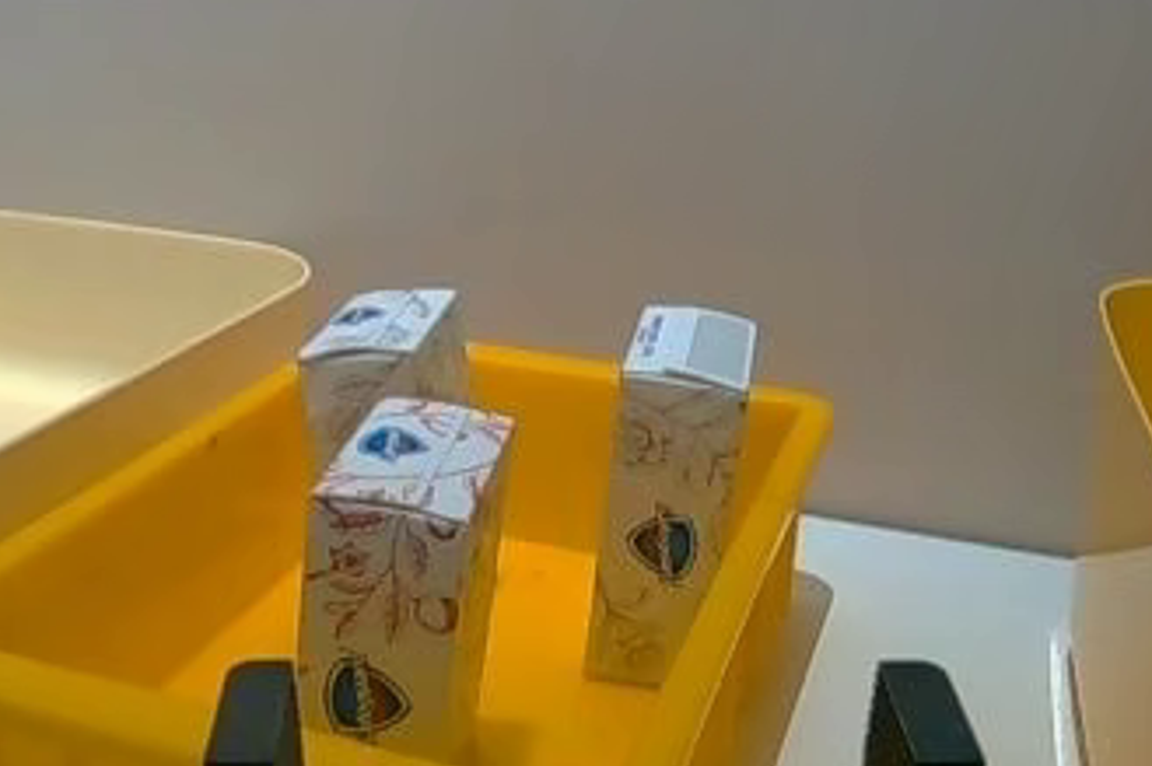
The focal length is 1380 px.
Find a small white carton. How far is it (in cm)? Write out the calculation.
Position in the image: (688, 369)
Opposite edges: (647, 685), (694, 310)
Apparent size = √((694 - 647)² + (685 - 310)²) = 378 px
Real size ≈ 11.1 cm
Depth = focal length · real size / apparent size = 1380 · 11.1 / 378 = 40.5 cm
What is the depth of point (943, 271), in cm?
48.3
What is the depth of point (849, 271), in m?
0.495
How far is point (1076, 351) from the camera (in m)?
0.477
